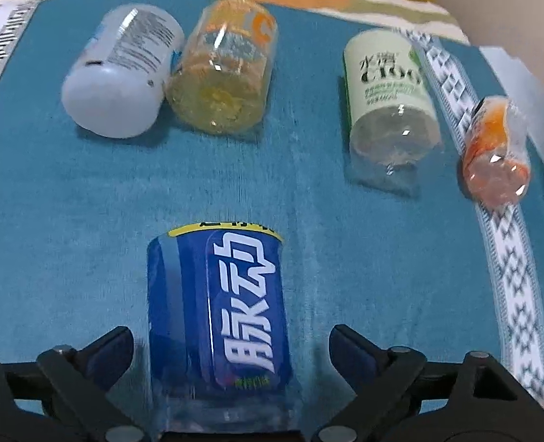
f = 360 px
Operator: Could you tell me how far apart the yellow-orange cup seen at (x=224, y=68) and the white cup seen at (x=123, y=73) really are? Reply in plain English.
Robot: I'd say 5.4cm.
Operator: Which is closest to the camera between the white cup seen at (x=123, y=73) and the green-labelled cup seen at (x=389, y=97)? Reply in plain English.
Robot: That's the white cup.
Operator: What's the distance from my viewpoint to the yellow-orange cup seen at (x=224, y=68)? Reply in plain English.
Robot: The camera is 18.2cm from the yellow-orange cup seen at (x=224, y=68).
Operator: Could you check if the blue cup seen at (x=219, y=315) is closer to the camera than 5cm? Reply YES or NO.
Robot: NO
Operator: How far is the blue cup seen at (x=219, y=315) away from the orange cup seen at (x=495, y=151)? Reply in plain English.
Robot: I get 23.6cm.
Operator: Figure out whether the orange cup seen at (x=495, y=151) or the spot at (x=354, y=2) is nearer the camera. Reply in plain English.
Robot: Should be the orange cup seen at (x=495, y=151).
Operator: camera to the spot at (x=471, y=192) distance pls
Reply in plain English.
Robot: The depth is 26.5cm.
